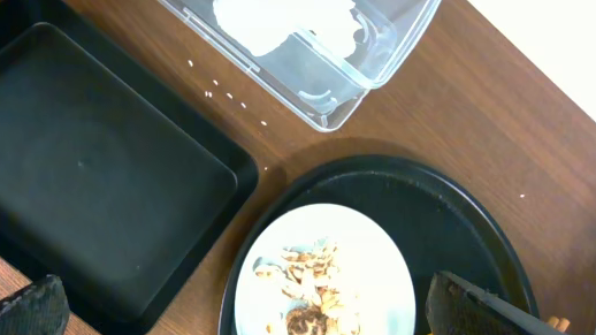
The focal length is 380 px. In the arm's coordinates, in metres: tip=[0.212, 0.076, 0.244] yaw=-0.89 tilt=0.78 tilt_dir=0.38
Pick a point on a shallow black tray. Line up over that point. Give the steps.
Shallow black tray: at (44, 142)
Going straight down, the gripper lands at: (166, 274)
Offset right in the image ≈ -0.114 m
Offset up in the image ≈ 0.112 m
Image right, in the arm's axes = (cos(yaw), sin(yaw)) = (cos(-0.89), sin(-0.89)) = (0.629, -0.777)
Image up, in the arm's axes = (-sin(yaw), cos(yaw)) = (0.777, 0.629)
Move = offset right · image right + offset up · image up = -0.114 · (0.629, -0.777) + 0.112 · (0.777, 0.629) = (0.015, 0.159) m
Goal = tip + move = (0.212, 0.076) + (0.015, 0.159) = (0.227, 0.235) m
Distance to move = √(0.015² + 0.159²) = 0.160 m
Lined up already (within 0.02 m)? 0.160 ≥ 0.02, so no
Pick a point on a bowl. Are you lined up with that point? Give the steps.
Bowl: at (314, 225)
Going straight down, the gripper lands at: (166, 274)
Offset right in the image ≈ 0.141 m
Offset up in the image ≈ 0.048 m
Image right, in the arm's axes = (cos(yaw), sin(yaw)) = (cos(-0.89), sin(-0.89)) = (0.629, -0.777)
Image up, in the arm's axes = (-sin(yaw), cos(yaw)) = (0.777, 0.629)
Move = offset right · image right + offset up · image up = 0.141 · (0.629, -0.777) + 0.048 · (0.777, 0.629) = (0.126, -0.079) m
Goal = tip + move = (0.212, 0.076) + (0.126, -0.079) = (0.338, -0.003) m
Distance to move = √(0.126² + (-0.079)²) = 0.149 m
Lined up (within 0.02 m)? 0.149 ≥ 0.02, so no
